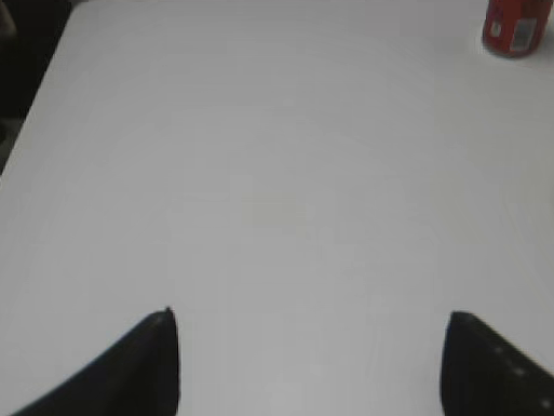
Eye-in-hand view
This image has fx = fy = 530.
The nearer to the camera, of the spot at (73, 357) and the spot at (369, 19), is the spot at (73, 357).
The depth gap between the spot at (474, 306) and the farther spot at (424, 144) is 4.1 inches.
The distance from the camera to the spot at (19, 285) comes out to 16.3 inches.
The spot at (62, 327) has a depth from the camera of 15.2 inches.
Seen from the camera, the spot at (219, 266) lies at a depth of 16.0 inches.
